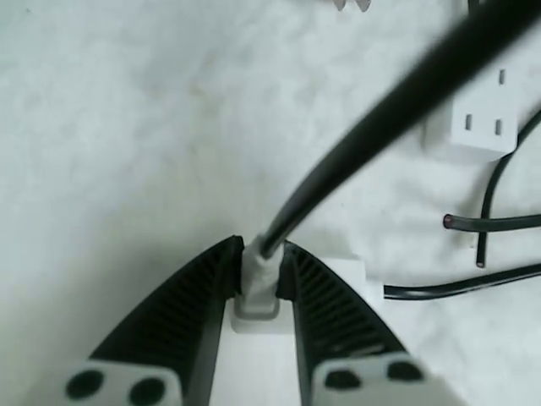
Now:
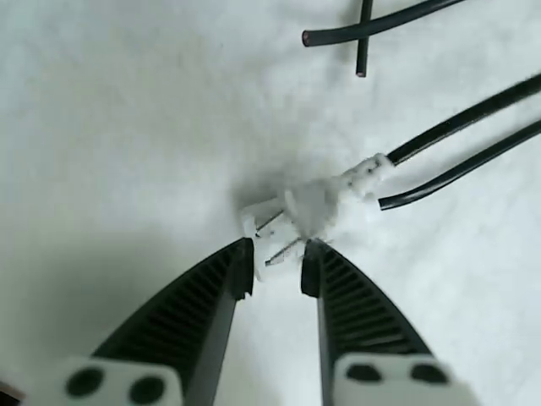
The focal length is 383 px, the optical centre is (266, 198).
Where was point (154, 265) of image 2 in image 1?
hidden
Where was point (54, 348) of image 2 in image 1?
out of view
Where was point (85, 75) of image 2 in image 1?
[195, 152]
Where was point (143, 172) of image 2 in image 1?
hidden
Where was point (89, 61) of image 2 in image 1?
[204, 139]
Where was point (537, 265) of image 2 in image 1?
out of view
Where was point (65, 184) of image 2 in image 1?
[128, 260]
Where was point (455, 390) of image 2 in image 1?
on the gripper
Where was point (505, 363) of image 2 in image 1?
out of view
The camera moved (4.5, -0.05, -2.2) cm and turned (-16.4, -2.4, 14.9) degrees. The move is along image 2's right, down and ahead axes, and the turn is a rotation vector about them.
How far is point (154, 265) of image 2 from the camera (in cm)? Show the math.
Match in image 1: hidden, so can't triangulate
Depth ≈ 17.5 cm
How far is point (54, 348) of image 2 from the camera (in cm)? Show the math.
Match in image 1: out of view, so can't triangulate
Depth ≈ 18.3 cm
